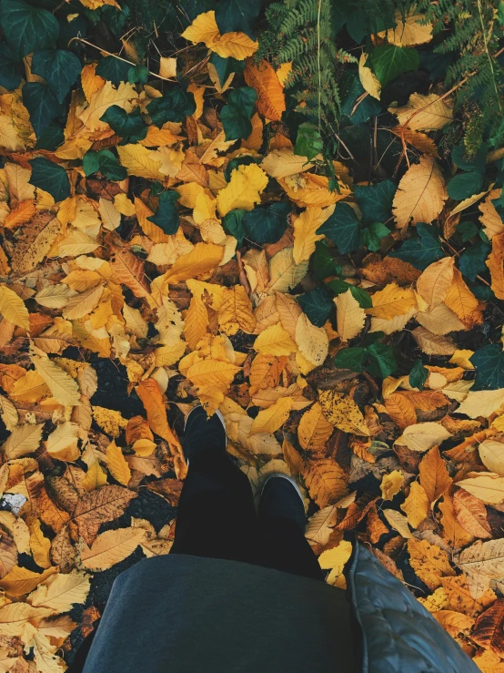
Quick one: depth of the black shoe at x=283, y=499?
=> 45.8 in
Checking: how far is the twig at x=119, y=58 from my camera right now?
=> 41.4 in
distance point x=102, y=489 and the black shoe at x=283, y=499
=> 14.0 in
Depth to the yellow leaf at x=419, y=194, please.
=> 42.2 in
Work out whether point x=102, y=489 or the green ivy leaf at x=40, y=106 is the more distant one.
=> Point x=102, y=489
Under 19 in from the camera, the shoe sole at x=287, y=479? (Y/N)
=> N
